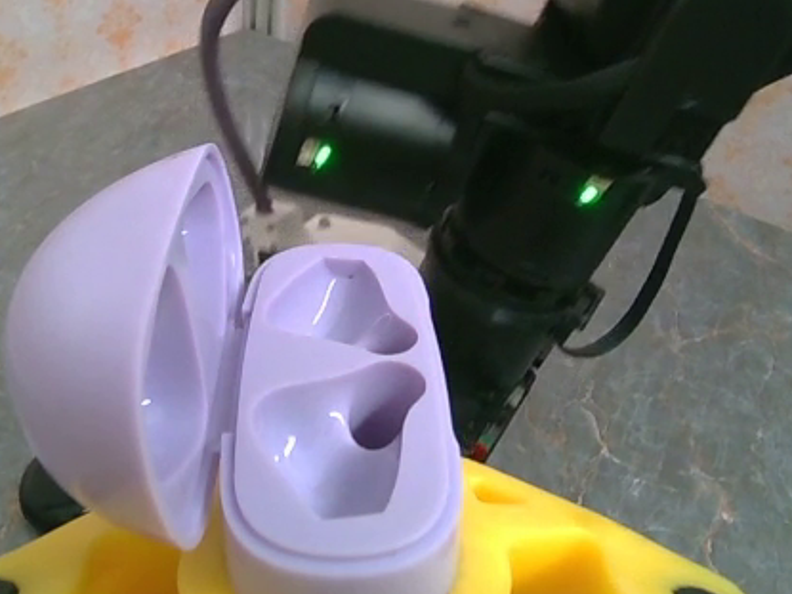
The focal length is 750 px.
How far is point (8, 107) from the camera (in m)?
0.703
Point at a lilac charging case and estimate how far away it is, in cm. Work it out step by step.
Position in the image: (165, 382)
Opposite edges: (58, 227), (455, 559)
Apparent size = √((455 - 58)² + (559 - 227)²) = 518 px
Physical size ≈ 4.2 cm
Depth = focal length × physical size / apparent size = 750 × 4.2 / 518 = 6.1 cm
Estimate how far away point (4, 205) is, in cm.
55.8
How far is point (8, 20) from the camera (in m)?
0.669
